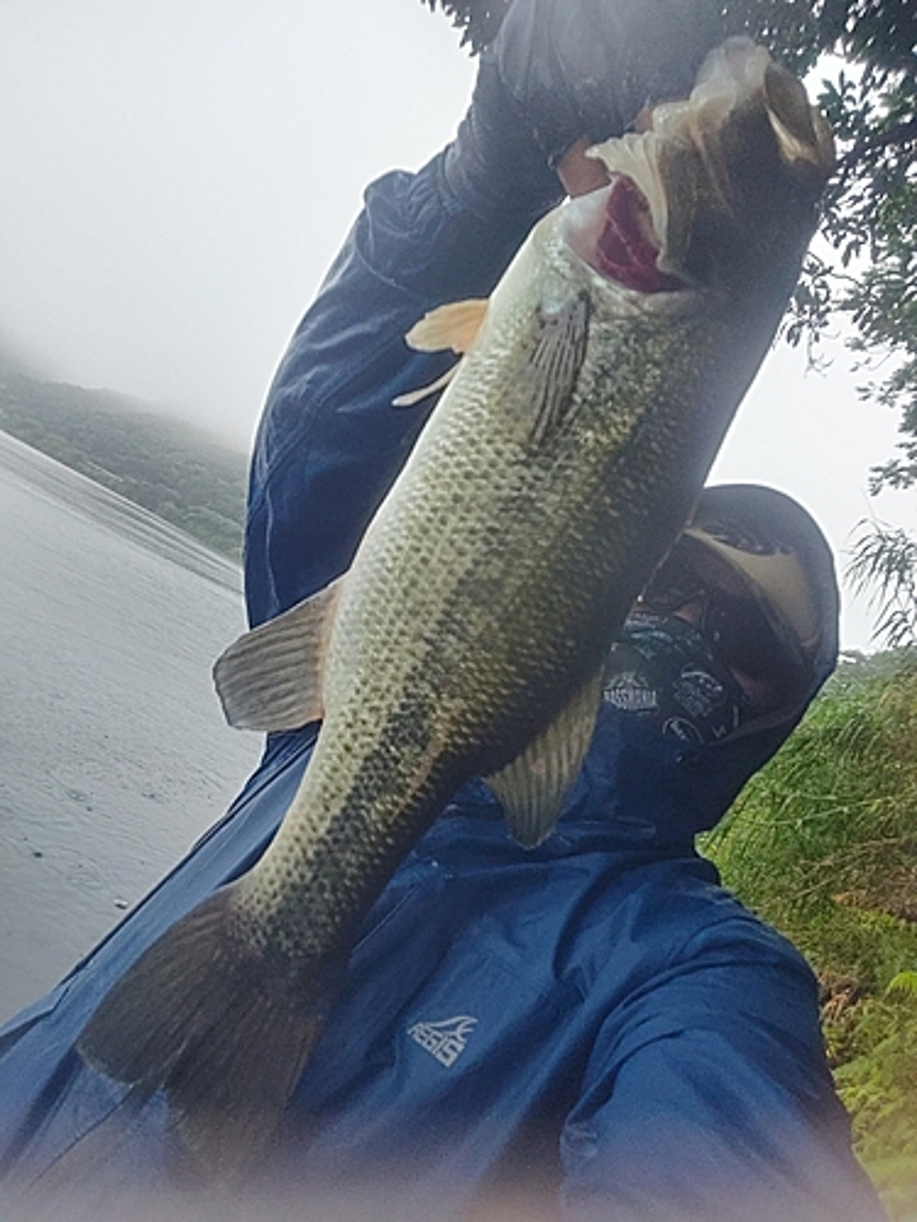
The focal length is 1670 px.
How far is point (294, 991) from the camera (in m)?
0.997
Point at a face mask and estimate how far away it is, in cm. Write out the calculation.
Pixel: (673, 680)
Endpoints: (617, 641), (737, 729)
Size in the image = √((737 - 617)² + (729 - 641)²) = 149 px
Real size ≈ 10.1 cm
Distance = focal length · real size / size in the image = 1670 · 10.1 / 149 = 113.2 cm
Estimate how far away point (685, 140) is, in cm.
91.7
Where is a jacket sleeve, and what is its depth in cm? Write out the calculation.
Pixel: (363, 375)
Endpoints: (250, 619), (441, 155)
Size in the image = √((441 - 250)² + (619 - 155)²) = 502 px
Real size ≈ 36.7 cm
Distance = focal length · real size / size in the image = 1670 · 36.7 / 502 = 122.1 cm
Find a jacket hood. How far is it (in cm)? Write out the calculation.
Pixel: (678, 768)
Endpoints: (615, 837), (820, 534)
Size in the image = √((820 - 615)² + (837 - 534)²) = 366 px
Real size ≈ 26.3 cm
Distance = focal length · real size / size in the image = 1670 · 26.3 / 366 = 120.0 cm
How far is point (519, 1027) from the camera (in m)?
1.053
